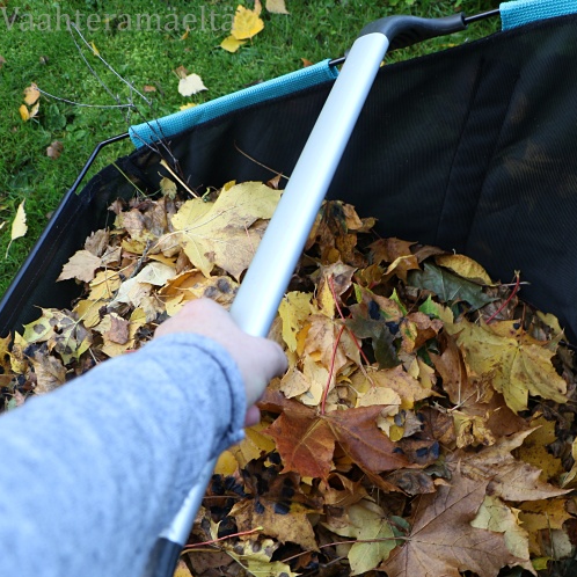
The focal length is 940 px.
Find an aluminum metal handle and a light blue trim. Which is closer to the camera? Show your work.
Aluminum metal handle: at (293, 221), depth ≈ 71.1 cm
Light blue trim: at (232, 102), depth ≈ 95.2 cm
Compare the depths: 71.1 < 95.2
Answer: aluminum metal handle
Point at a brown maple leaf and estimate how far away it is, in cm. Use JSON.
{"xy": [328, 431], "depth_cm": 85.9}
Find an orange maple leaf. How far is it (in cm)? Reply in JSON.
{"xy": [445, 553], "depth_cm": 87.6}
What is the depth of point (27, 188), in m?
1.29
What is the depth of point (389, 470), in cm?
88.6
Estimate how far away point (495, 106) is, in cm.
92.9
